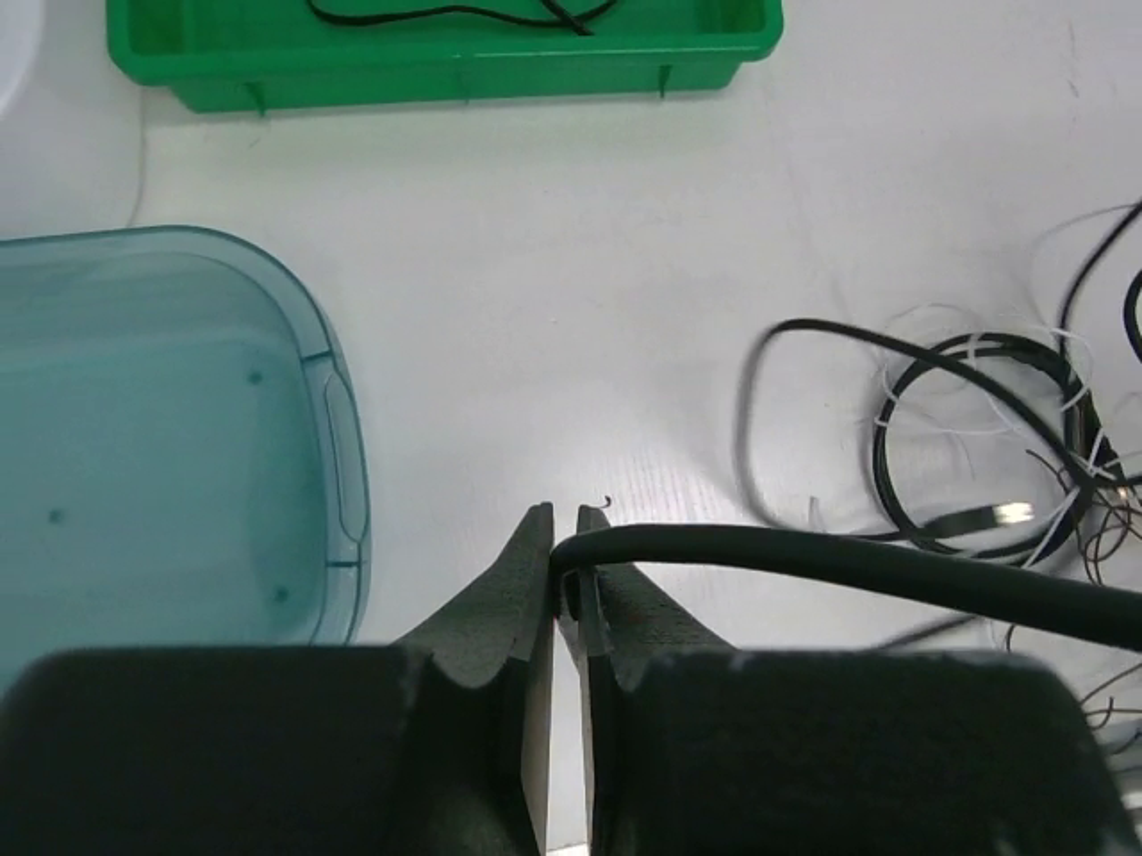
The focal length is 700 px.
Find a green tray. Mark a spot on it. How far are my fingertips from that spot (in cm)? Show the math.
Where the fingertips would meet: pixel (567, 519), depth ≈ 14.9 cm
Green tray: pixel (438, 54), depth ≈ 38.2 cm
Forward = object depth − fingertip depth = 38.2 − 14.9 = 23.3 cm
Right of the fingertips ≈ -7.4 cm
Down from the fingertips ≈ -22.9 cm
Total distance = √(forward² + right² + down²) = √(23.3² + (-7.4)² + (-22.9)²) = 33.5 cm
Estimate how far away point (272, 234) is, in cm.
42.4
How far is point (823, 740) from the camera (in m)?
0.03
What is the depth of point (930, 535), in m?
0.43
